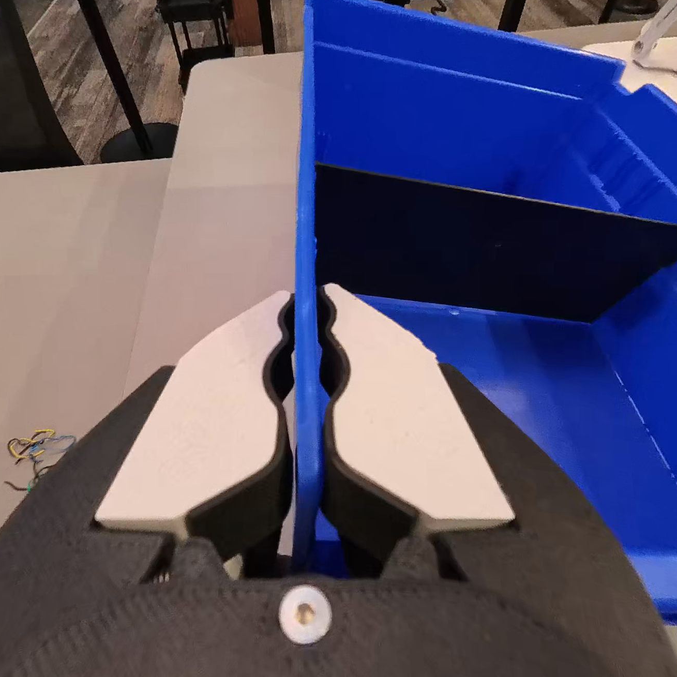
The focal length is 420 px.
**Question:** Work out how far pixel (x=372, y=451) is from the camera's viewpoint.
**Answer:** 2.9 inches

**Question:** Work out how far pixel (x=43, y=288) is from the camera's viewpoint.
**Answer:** 17.8 inches

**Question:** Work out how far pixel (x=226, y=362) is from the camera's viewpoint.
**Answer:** 3.6 inches

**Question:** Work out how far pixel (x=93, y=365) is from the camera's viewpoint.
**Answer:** 15.7 inches

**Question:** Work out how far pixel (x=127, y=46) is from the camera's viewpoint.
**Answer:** 93.0 inches

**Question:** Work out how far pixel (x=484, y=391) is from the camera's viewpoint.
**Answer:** 8.9 inches

